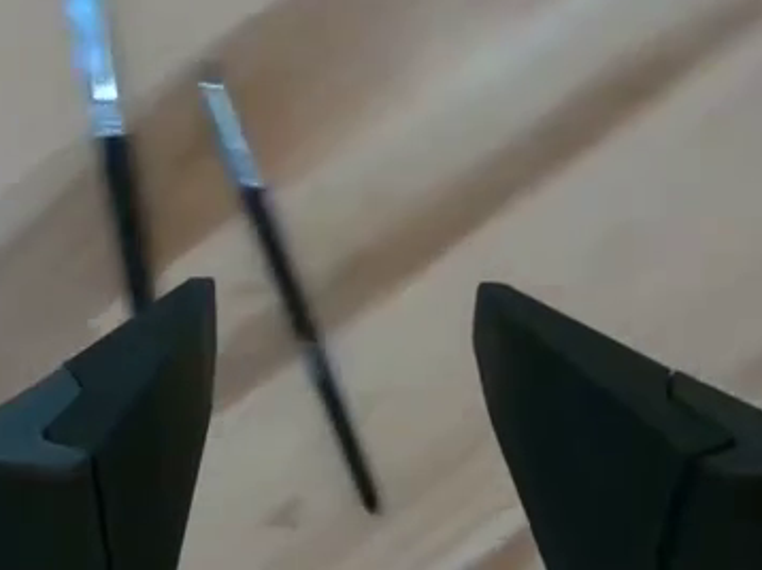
* **in-plane offset from the gripper axis to the thin black-handled makeup brush at x=237, y=152:** 1.1 in to the left and 0.1 in up
* **fingertip approach distance the thin black-handled makeup brush at x=237, y=152:** 3.5 in
